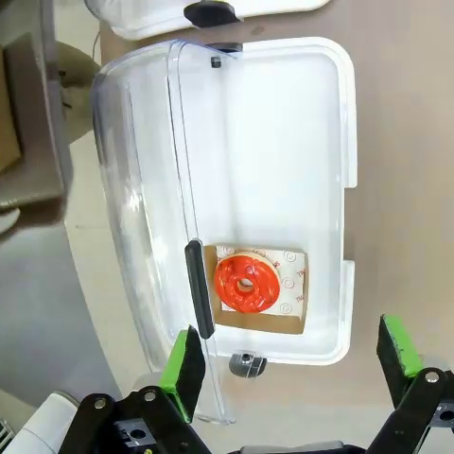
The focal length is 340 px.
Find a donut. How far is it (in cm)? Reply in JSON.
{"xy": [247, 283], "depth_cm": 47.3}
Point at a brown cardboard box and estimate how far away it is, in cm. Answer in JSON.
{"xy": [260, 322], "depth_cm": 49.4}
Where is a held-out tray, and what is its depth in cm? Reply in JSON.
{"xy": [228, 148], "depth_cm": 43.5}
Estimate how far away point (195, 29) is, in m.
0.390
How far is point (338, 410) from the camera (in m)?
0.565
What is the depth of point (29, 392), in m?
2.575
